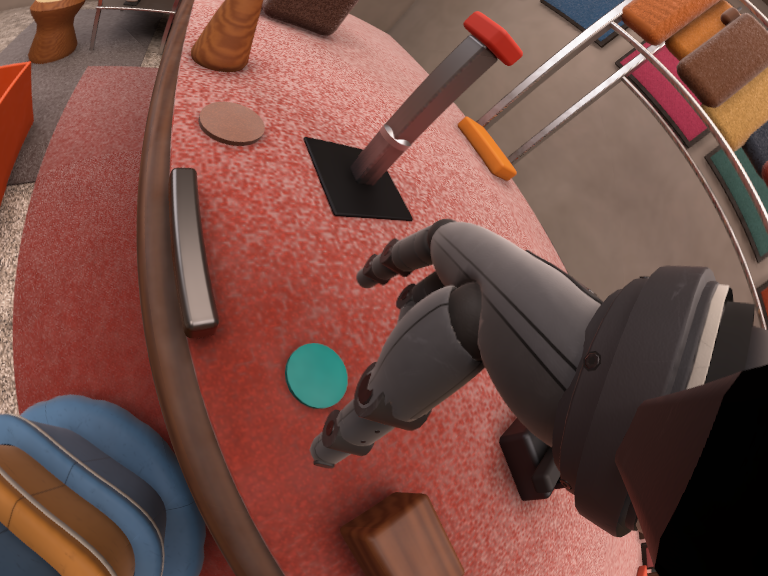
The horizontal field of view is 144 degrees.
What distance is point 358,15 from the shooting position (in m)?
2.442

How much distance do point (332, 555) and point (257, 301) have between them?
0.197 m

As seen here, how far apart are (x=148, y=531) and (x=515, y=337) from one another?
0.491 m

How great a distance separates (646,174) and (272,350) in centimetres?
233.4

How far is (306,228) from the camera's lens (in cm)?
28.2

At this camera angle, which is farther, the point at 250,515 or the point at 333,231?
the point at 333,231

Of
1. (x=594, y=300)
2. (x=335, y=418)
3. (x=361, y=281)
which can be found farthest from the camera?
(x=361, y=281)

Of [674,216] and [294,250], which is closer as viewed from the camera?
[294,250]

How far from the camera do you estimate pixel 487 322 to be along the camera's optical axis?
0.247 feet

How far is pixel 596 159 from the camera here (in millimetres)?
1648

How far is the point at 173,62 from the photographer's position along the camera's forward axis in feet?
0.883

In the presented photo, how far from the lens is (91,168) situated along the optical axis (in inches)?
28.33

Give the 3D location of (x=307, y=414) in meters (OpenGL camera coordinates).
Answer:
(-0.055, -0.090, -0.200)

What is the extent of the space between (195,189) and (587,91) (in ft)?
8.320

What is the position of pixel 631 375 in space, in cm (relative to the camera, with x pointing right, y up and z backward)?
(4.0, -1.4, -3.7)

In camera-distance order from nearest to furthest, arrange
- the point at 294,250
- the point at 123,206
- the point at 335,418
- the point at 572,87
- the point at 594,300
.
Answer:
the point at 594,300, the point at 335,418, the point at 294,250, the point at 123,206, the point at 572,87

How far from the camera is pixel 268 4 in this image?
46.1 cm

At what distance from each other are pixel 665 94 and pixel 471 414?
2.444 meters

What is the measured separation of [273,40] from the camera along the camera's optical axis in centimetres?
44.8

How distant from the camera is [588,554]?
31.3 centimetres

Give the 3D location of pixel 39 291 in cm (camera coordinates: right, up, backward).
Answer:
(-103.0, -1.0, -48.7)

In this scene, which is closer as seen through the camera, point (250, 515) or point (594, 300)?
point (594, 300)

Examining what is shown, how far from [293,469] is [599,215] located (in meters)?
2.272
